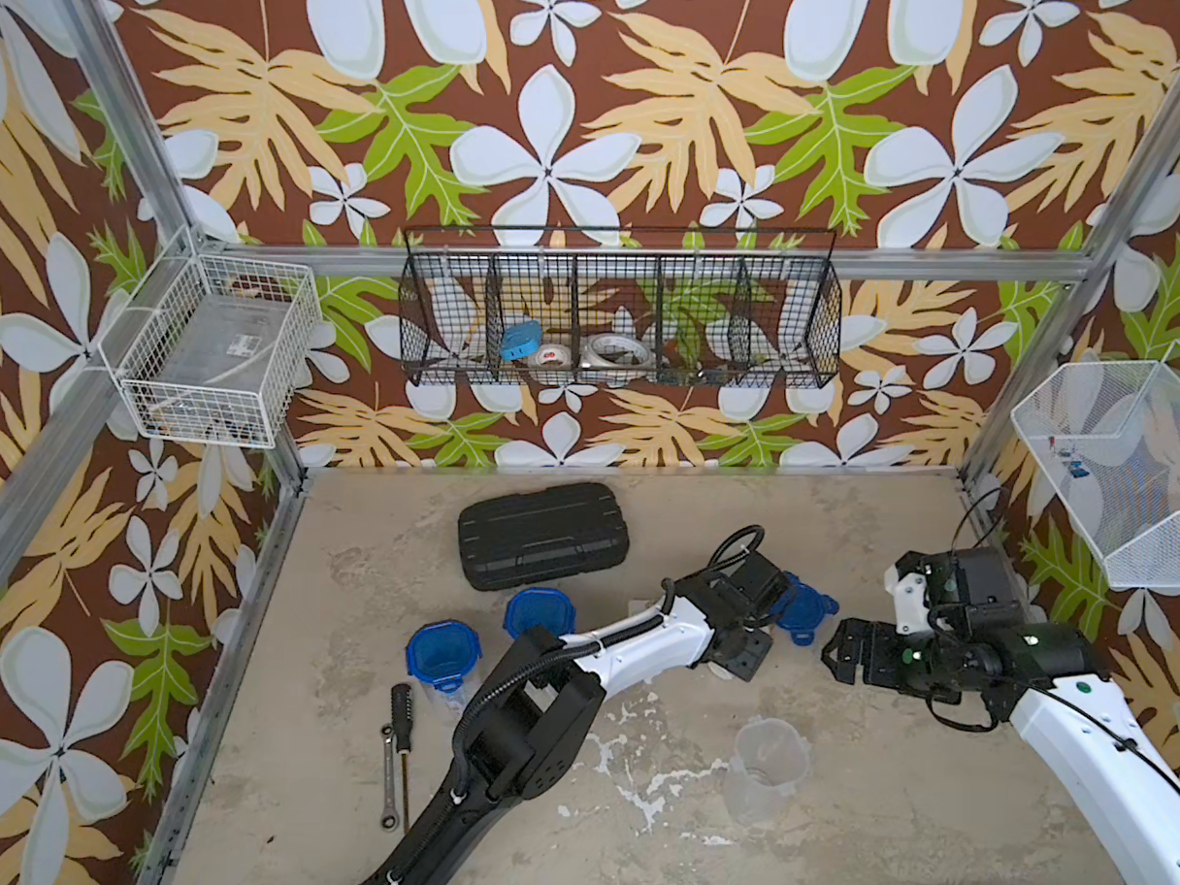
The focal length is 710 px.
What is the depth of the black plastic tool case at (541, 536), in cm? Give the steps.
Opposite edges: (459, 547), (623, 524)
True size: about 25.0 cm
Size in pixels = sqrt((623 - 459)^2 + (547 - 524)^2) = 166 px
Depth = focal length * true size / size in pixels = 710 * 25.0 / 166 = 106.9 cm
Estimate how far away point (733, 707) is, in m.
0.958
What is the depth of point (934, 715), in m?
0.663
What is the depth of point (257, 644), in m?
1.021
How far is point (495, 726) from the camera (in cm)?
61.8
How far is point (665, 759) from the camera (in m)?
0.915
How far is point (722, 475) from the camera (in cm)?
124.9
